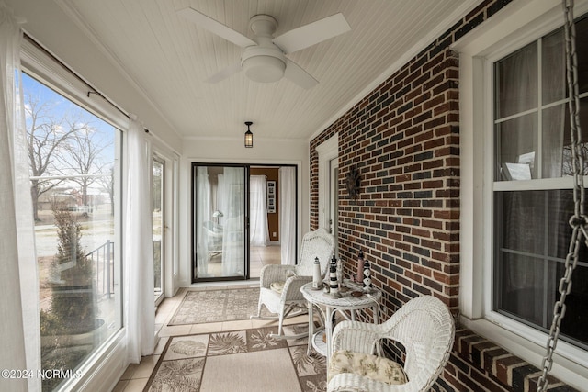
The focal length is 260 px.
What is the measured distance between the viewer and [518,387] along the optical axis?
3.76ft

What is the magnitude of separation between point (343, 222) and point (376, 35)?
199cm

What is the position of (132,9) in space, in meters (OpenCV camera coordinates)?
(-0.88, -1.02, 1.45)

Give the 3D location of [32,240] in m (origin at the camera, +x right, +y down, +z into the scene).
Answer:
(-1.11, 0.19, 1.12)

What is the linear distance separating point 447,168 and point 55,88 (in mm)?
2278

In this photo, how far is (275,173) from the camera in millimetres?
7934

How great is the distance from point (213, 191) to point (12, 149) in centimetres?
351

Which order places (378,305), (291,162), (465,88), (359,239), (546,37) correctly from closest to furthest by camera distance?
1. (546,37)
2. (465,88)
3. (378,305)
4. (359,239)
5. (291,162)

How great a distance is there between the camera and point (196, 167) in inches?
175

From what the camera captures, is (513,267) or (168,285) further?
(168,285)

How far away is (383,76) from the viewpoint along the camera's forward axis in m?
2.22

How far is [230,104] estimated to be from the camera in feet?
9.46

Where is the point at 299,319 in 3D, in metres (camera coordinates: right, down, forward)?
(0.06, 1.48, 3.15)

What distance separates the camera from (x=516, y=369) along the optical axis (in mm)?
1168

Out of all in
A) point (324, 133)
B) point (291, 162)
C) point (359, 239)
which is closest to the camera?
point (359, 239)

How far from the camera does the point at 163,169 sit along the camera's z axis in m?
3.84

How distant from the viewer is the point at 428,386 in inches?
49.4

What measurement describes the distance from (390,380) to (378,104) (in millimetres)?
2032

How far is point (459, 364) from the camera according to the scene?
1457 millimetres

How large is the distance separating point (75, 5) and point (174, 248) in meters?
3.26

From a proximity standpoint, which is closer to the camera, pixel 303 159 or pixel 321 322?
pixel 321 322

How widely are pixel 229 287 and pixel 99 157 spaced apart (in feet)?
9.59

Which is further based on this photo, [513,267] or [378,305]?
[378,305]
